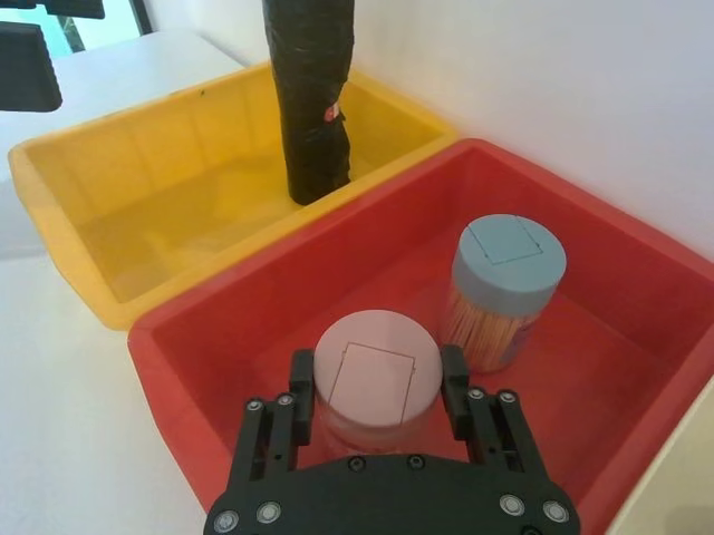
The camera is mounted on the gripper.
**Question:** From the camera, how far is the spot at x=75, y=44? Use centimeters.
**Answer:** 182.3 cm

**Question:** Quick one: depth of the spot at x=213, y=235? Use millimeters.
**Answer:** 323 mm

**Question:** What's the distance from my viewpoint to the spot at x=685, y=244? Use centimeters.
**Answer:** 24.1 cm

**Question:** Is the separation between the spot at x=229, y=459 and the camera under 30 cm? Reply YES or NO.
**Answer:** YES

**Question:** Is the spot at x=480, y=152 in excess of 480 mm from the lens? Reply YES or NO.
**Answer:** NO

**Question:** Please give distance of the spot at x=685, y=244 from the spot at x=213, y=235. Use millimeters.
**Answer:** 299 mm

